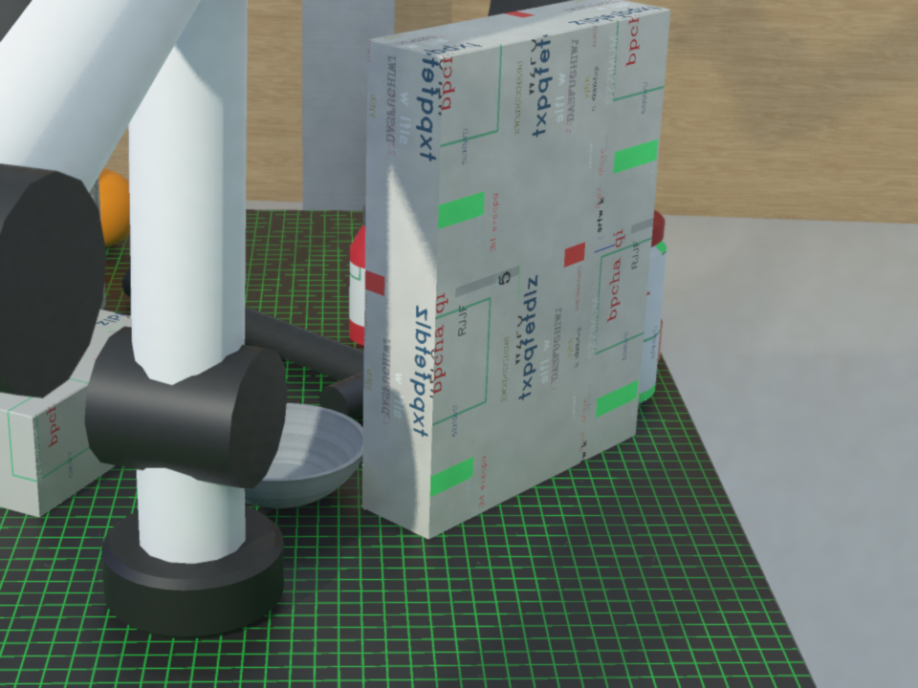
the box at column 506, row 251 camera depth = 922 mm
lens-to-point at column 562, row 342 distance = 988 mm
the point at column 666, row 328 depth value = 3087 mm
the point at column 82, row 376 depth from viewpoint = 981 mm
proximity winner the point at column 684, row 146 vs the point at column 539, row 250 = The point at column 539, row 250
distance camera to the point at column 469, row 407 = 938 mm
point-to-point distance the point at column 562, row 342–the box at column 506, row 251 = 91 mm
